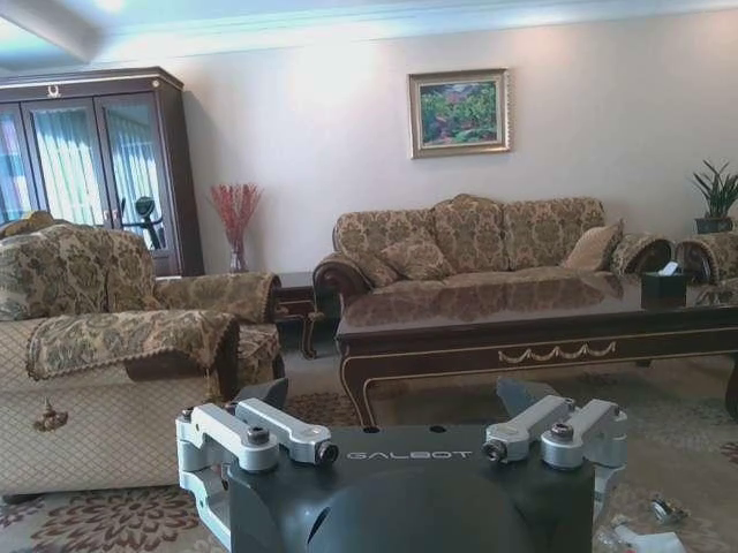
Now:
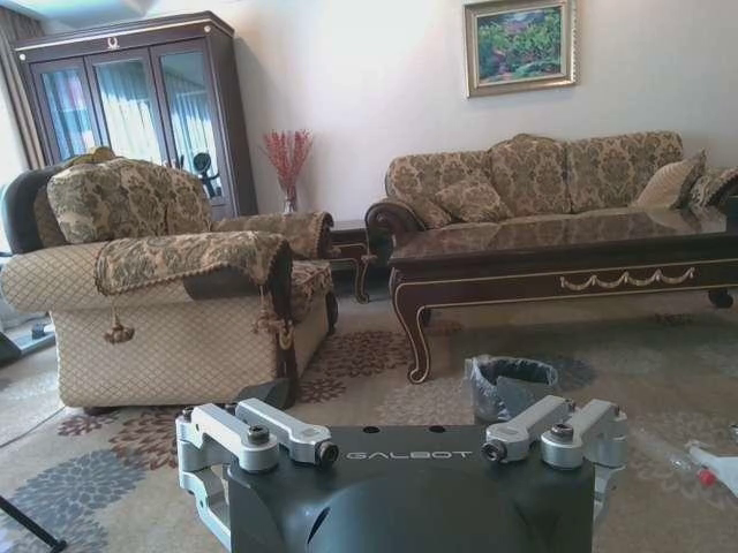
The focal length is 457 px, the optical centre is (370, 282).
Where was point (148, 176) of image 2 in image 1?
[88, 243]
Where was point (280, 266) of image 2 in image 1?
[227, 346]
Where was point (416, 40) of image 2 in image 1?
[364, 104]
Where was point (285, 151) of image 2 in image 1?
[232, 204]
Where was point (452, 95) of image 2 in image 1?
[397, 155]
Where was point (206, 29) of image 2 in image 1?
[155, 84]
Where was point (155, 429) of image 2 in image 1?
[85, 518]
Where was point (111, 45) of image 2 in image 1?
[51, 93]
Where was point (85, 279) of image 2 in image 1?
[15, 362]
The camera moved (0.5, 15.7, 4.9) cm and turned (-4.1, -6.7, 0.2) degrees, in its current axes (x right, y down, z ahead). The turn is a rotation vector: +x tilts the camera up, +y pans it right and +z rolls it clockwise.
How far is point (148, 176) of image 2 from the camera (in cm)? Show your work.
In image 1: (88, 243)
Lens distortion: small
Corrected for the turn = (88, 243) rotated by (4.1, 6.7, -0.2) degrees = (155, 214)
Shift in y = 214 - 176 = 38 px
Pixels from centre = 214 - 282 = -68 px
Depth = (focal length * move down - pixels from centre * move ahead) / shift = (457 * 15.7 - (-68) * 4.9) / 38 = (7174.9 - (-333.2)) / 38 = 7508.1 / 38 = 197.6 cm
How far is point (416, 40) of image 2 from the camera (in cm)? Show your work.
In image 1: (364, 104)
Lens distortion: small
Corrected for the turn = (364, 104) rotated by (4.1, 6.7, -0.2) degrees = (418, 64)
Shift in y = 64 - 40 = 24 px
Pixels from centre = 64 - 282 = -218 px
Depth = (focal length * move down - pixels from centre * move ahead) / shift = (457 * 15.7 - (-218) * 4.9) / 24 = (7174.9 - (-1068.2)) / 24 = 8243.1 / 24 = 343.5 cm
